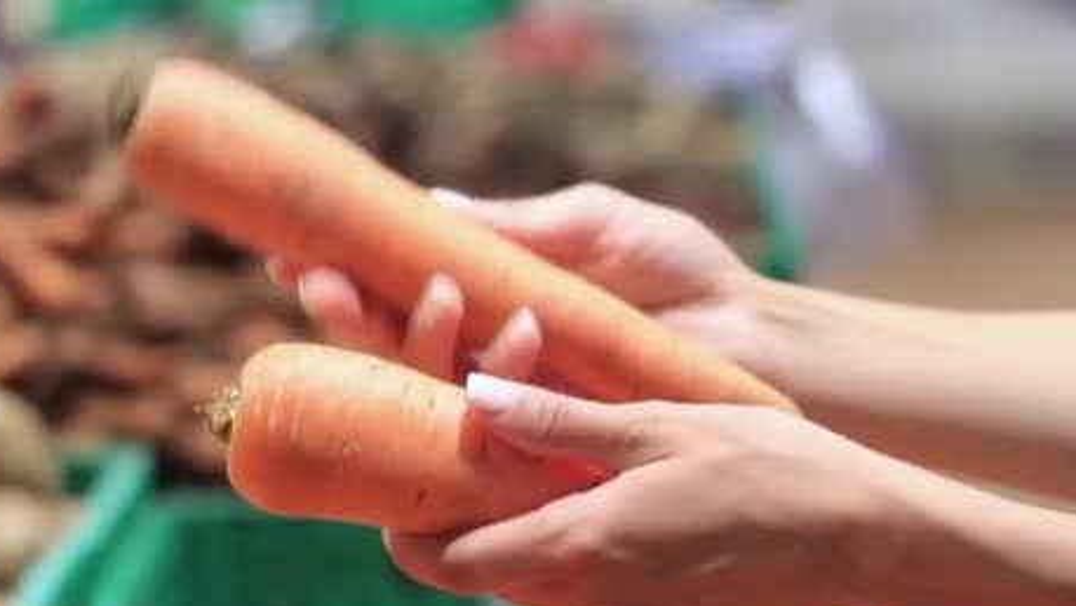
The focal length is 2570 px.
How long is the carrot seen at column 393, row 236 physically (millimeters)?
=> Roughly 246 millimeters
Work out how far the carrot seen at column 393, row 236 is from the camera's viewpoint. Measure in millimeters.
=> Roughly 851 millimeters
